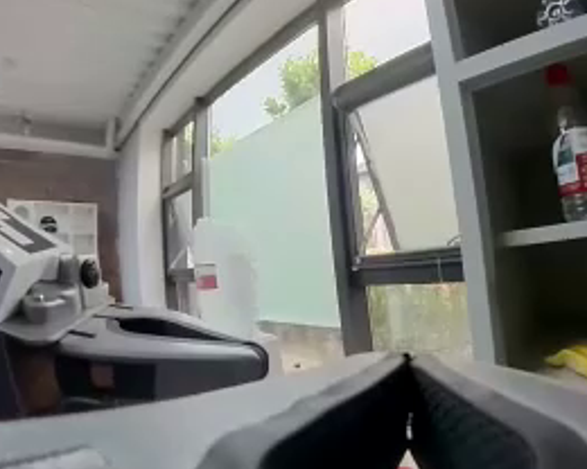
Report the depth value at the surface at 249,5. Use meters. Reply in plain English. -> The estimated depth of the surface at 249,5 from the camera is 1.838 m.
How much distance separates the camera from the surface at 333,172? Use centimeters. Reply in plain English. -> Along the camera's viewing axis, the surface at 333,172 is 161.7 cm out.
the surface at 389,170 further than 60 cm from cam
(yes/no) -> yes
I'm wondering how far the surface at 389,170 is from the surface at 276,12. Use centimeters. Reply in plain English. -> From the surface at 276,12 to the surface at 389,170 it is 130.2 cm.
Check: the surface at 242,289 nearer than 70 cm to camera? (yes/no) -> no
